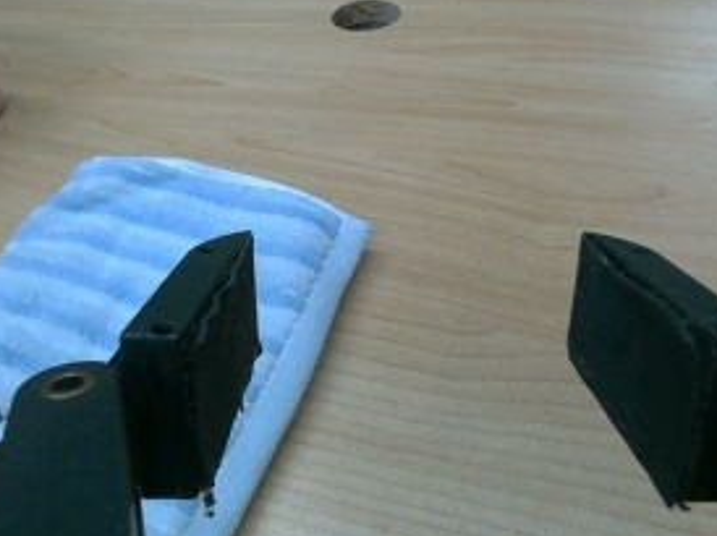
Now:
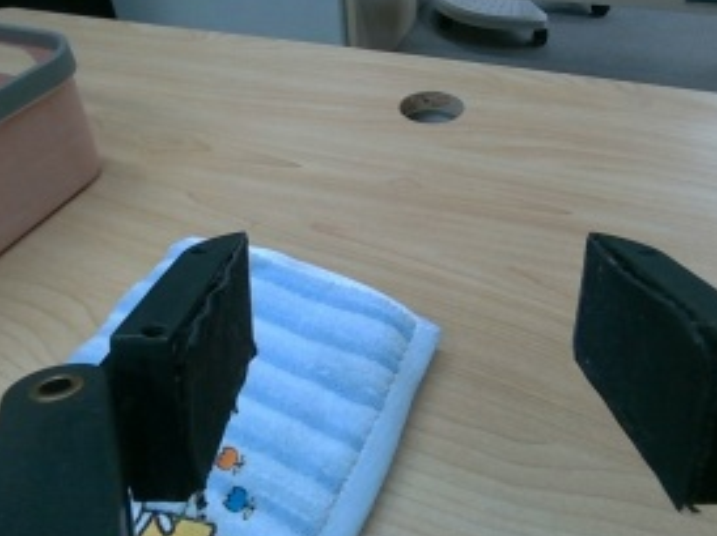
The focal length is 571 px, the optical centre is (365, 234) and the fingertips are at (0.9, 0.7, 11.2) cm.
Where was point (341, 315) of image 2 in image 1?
[257, 217]
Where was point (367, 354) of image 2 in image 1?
[286, 254]
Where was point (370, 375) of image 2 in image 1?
[289, 275]
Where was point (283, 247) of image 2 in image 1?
[199, 159]
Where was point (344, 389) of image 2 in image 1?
[262, 293]
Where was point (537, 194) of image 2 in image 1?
[479, 89]
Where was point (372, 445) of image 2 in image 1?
[291, 349]
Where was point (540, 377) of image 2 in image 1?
[482, 268]
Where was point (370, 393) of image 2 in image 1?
[289, 294]
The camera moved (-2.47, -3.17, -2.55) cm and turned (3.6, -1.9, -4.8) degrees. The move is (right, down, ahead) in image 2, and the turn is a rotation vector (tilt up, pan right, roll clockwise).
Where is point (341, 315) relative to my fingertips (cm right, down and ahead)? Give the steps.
In image 1: (257, 217)
Lens distortion: small
Corrected for the turn = (257, 217) rotated by (-3.6, 1.9, 4.8) degrees = (277, 245)
Shift in y = 245 - 315 = -70 px
Pixels from centre = 245 - 234 = 11 px
Depth = (focal length · move down - pixels from centre · move ahead) / shift = (571 · (-3.17) - 11 · (-2.55)) / (-70) = (-1810.07 - (-28.05)) / (-70) = -1782.02 / (-70) = 25.5 cm
Right of the camera = (x - centre x) · depth / focal length = (341 - 365) · 25.5 / 571 = -1.1 cm
Down from the camera = (y - centre y) · depth / focal length = (315 - 234) · 25.5 / 571 = 3.6 cm
From the fingertips = (right, down, depth) - fingertips = (-1.1, 3.6, 25.5) - (0.9, 0.7, 11.2) = (-2.0, 2.9, 14.3) cm
Between the fingers? no
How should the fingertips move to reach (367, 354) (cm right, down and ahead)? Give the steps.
In image 1: (286, 254)
Lens distortion: small
Corrected for the turn = (286, 254) rotated by (-3.6, 1.9, 4.8) degrees = (302, 284)
Shift in y = 284 - 354 = -70 px
Pixels from centre = 284 - 234 = 50 px
Depth = (focal length · move down - pixels from centre · move ahead) / shift = (571 · (-3.17) - 50 · (-2.55)) / (-70) = (-1810.07 - (-127.5)) / (-70) = -1682.57 / (-70) = 24.0 cm
Right of the camera = (x - centre x) · depth / focal length = (367 - 365) · 24.0 / 571 = 0.1 cm
Down from the camera = (y - centre y) · depth / focal length = (354 - 234) · 24.0 / 571 = 5.0 cm
From the fingertips = (right, down, depth) - fingertips = (0.1, 5.0, 24.0) - (0.9, 0.7, 11.2) = (-0.8, 4.3, 12.8) cm
Between the fingers? no
